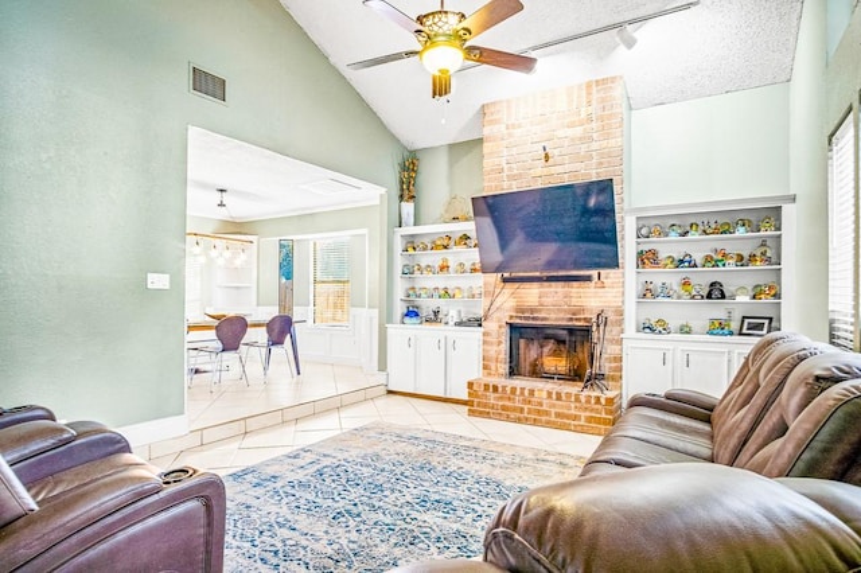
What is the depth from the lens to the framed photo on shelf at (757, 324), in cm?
432.4
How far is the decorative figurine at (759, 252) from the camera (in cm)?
434.4
